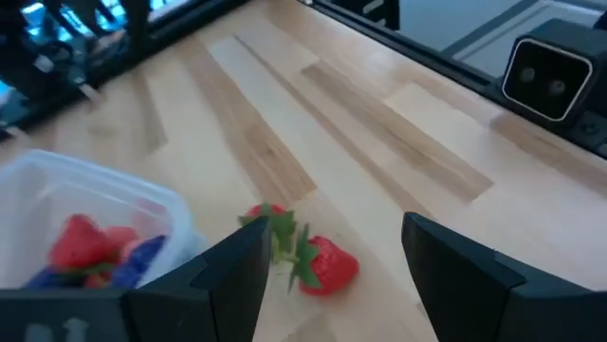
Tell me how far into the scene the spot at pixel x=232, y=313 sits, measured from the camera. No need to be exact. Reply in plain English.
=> The spot at pixel x=232, y=313 sits 7 cm from the camera.
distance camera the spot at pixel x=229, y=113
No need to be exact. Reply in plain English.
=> Measured from the camera, the spot at pixel x=229, y=113 is 31 cm away.
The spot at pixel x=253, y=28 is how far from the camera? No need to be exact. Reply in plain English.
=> Measured from the camera, the spot at pixel x=253, y=28 is 42 cm away.
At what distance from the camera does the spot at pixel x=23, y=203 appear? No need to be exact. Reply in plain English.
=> The camera depth at the spot at pixel x=23, y=203 is 20 cm.
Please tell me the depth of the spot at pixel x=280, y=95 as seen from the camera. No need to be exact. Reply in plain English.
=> The distance from the camera to the spot at pixel x=280, y=95 comes out to 30 cm.
